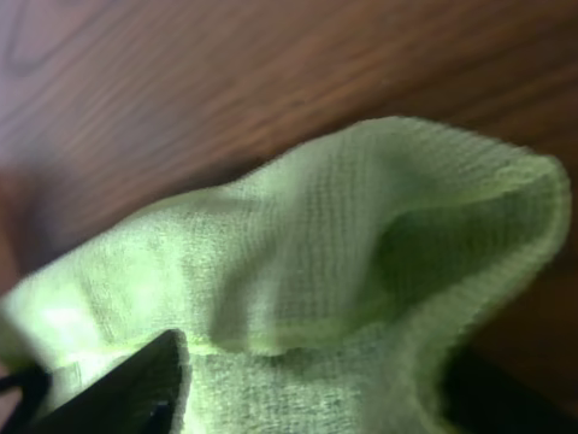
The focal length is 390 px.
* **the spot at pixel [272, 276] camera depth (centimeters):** 9.9
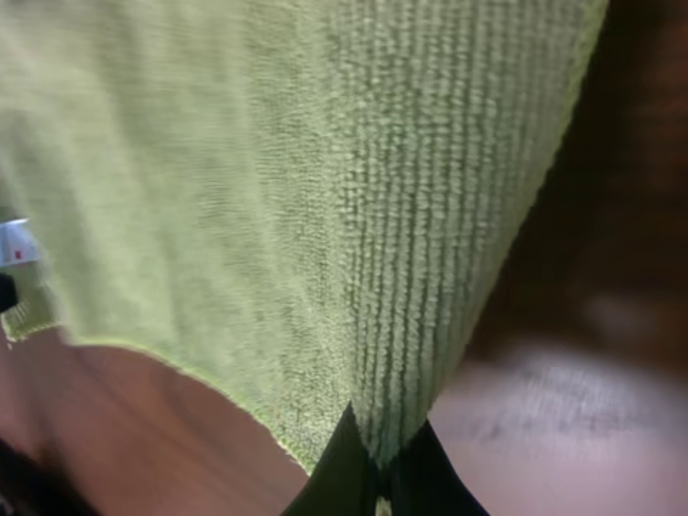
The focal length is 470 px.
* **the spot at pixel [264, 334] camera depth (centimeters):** 15.2
